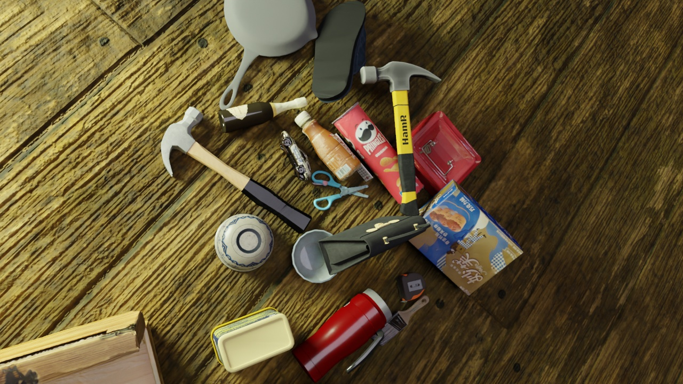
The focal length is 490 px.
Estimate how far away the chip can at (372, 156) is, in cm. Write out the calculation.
Edge pixels: (335, 119), (401, 202)
True span across the line of sight ~ 22.9 cm
Span in pixels = sqrt((401 - 335)**2 + (202 - 119)**2) = 106 px
Depth = focal length * true span / span in pixels = 490 * 22.9 / 106 = 105.9 cm
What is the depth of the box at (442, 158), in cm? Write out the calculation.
Edge pixels: (414, 126), (461, 182)
True span across the line of sight ~ 16.5 cm
Span in pixels = sqrt((461 - 414)**2 + (182 - 126)**2) = 73 px
Depth = focal length * true span / span in pixels = 490 * 16.5 / 73 = 110.8 cm
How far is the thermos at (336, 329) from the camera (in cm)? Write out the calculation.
Edge pixels: (302, 368), (383, 299)
True span across the line of sight ~ 20.8 cm
Span in pixels = sqrt((383 - 302)**2 + (368 - 299)**2) = 106 px
Depth = focal length * true span / span in pixels = 490 * 20.8 / 106 = 96.2 cm
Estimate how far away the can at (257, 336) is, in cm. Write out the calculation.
Edge pixels: (214, 352), (289, 324)
True span across the line of sight ~ 14.7 cm
Span in pixels = sqrt((289 - 214)**2 + (352 - 324)**2) = 80 px
Depth = focal length * true span / span in pixels = 490 * 14.7 / 80 = 90.0 cm
